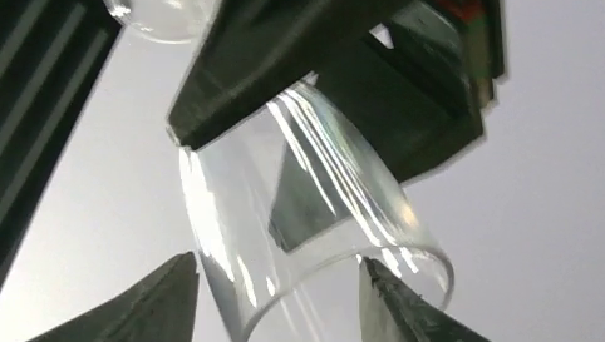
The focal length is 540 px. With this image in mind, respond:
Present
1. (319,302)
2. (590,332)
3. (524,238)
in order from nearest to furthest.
(319,302), (590,332), (524,238)

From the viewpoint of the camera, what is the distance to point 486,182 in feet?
2.494

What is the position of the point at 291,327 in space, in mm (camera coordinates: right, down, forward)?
(-3, 45, 152)

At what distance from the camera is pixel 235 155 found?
141 mm

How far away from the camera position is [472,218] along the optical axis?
75.1 cm

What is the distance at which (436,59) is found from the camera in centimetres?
18.3

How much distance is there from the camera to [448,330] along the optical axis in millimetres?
91

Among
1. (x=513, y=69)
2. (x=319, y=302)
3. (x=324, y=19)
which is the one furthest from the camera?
(x=513, y=69)

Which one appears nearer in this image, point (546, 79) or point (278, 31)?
point (278, 31)

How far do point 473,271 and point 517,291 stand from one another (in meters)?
0.061

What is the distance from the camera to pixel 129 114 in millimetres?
906

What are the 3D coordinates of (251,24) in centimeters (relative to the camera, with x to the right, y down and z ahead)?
(-1.3, -3.9, 14.5)

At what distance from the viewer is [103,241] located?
2.785 ft

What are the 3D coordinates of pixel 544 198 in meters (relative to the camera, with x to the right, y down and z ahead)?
(0.327, 0.038, 0.732)

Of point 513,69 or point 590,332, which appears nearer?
point 590,332

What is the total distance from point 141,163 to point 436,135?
2.476 feet

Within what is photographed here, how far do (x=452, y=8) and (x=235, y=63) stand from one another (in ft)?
0.215

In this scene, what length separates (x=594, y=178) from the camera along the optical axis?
0.722m

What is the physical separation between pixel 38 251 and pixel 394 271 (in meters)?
0.864

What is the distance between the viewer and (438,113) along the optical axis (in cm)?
18.9

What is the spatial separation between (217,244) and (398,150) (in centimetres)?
7.7

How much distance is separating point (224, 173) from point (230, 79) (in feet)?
0.079

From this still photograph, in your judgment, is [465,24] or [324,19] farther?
[465,24]
